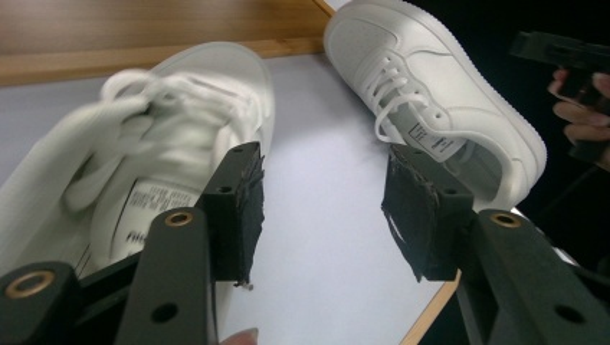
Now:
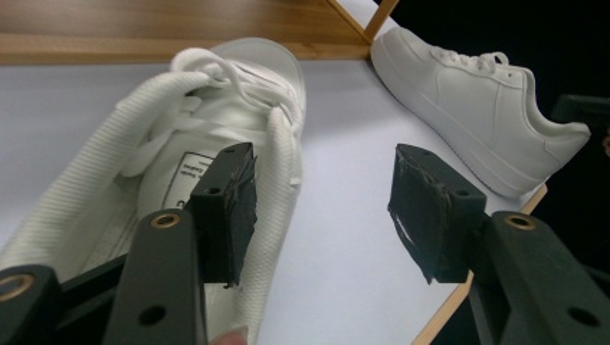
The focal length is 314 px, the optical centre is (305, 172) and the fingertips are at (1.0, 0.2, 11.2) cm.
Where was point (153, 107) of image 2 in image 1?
[77, 141]
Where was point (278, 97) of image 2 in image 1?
[230, 112]
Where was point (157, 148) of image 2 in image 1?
[107, 175]
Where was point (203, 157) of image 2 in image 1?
[156, 182]
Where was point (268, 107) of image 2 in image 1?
[222, 122]
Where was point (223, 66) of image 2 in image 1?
[164, 87]
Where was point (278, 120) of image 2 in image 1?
[223, 140]
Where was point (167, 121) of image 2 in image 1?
[107, 150]
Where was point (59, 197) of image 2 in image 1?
out of view
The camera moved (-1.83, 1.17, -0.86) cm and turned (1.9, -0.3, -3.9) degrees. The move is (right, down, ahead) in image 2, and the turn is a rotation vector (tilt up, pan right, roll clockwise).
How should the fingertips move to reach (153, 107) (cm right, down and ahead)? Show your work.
In image 1: (77, 141)
Lens distortion: small
Without the rotation = (77, 141) rotated by (-1.9, 0.3, 3.9) degrees = (83, 136)
Shift in x = 83 − 153 = -70 px
Pixels from centre = 83 − 305 = -222 px
Depth = (focal length × move right − pixels from centre × move ahead) ÷ shift = (314 × (-1.83) − (-222) × (-0.86)) ÷ (-70) = (-574.62 − 190.92) ÷ (-70) = -765.54 ÷ (-70) = 10.9 cm
Right of the camera = (x − centre x) × depth ÷ focal length = (153 − 305) × 10.9 ÷ 314 = -5.3 cm
Down from the camera = (y − centre y) × depth ÷ focal length = (107 − 172) × 10.9 ÷ 314 = -2.3 cm
From the fingertips = (right, down, depth) − fingertips = (-5.3, -2.3, 10.9) − (1.0, 0.2, 11.2) = (-6.3, -2.5, -0.3) cm
If I closed now, would that point be between the fingertips? no
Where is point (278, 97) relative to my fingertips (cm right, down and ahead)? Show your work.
In image 1: (230, 112)
Lens distortion: small
Without the rotation = (230, 112) rotated by (-1.9, 0.3, 3.9) degrees = (236, 118)
Shift in x = 236 − 278 = -42 px
Pixels from centre = 236 − 305 = -69 px
Depth = (focal length × move right − pixels from centre × move ahead) ÷ shift = (314 × (-1.83) − (-69) × (-0.86)) ÷ (-42) = (-574.62 − 59.34) ÷ (-42) = -633.96 ÷ (-42) = 15.1 cm
Right of the camera = (x − centre x) × depth ÷ focal length = (278 − 305) × 15.1 ÷ 314 = -1.3 cm
Down from the camera = (y − centre y) × depth ÷ focal length = (97 − 172) × 15.1 ÷ 314 = -3.6 cm
From the fingertips = (right, down, depth) − fingertips = (-1.3, -3.6, 15.1) − (1.0, 0.2, 11.2) = (-2.3, -3.8, 3.9) cm
If I closed now, would that point be between the fingertips? no
